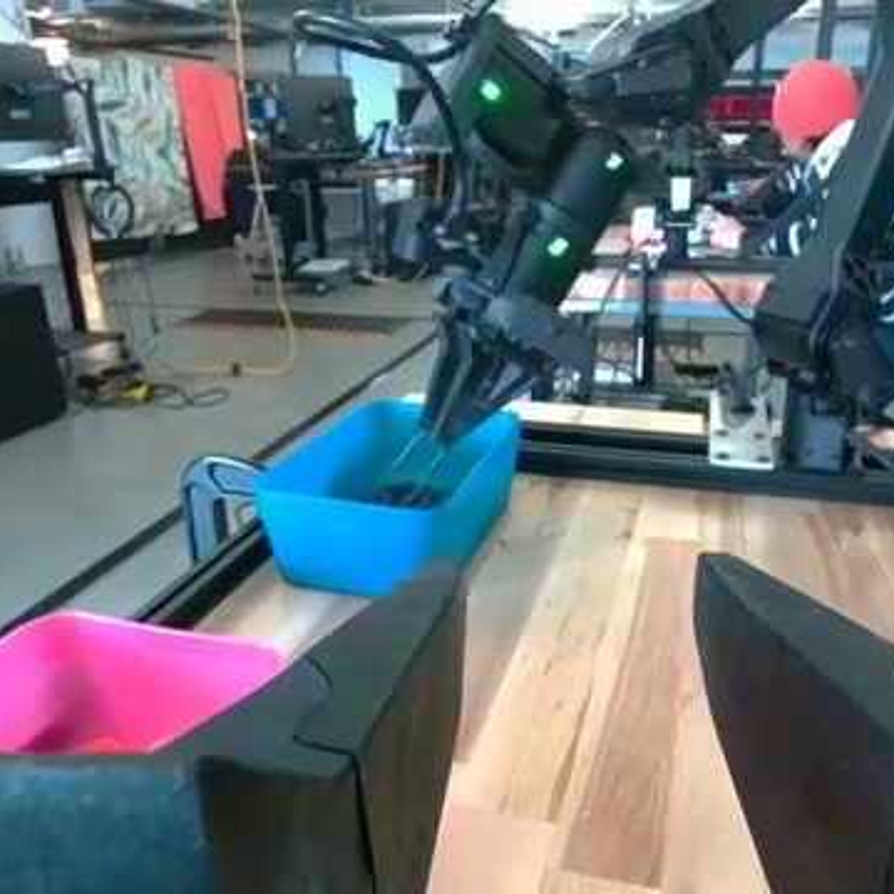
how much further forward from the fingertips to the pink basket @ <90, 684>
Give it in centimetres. 20.2
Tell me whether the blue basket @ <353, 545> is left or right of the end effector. left
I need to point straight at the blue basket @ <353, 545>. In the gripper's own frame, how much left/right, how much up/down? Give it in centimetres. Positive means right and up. [-10.7, -15.6]
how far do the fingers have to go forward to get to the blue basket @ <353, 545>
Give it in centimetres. 32.8
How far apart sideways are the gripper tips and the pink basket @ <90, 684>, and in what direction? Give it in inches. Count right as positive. -7.9
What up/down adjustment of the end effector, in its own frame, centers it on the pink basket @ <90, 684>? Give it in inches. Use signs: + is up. -6.4
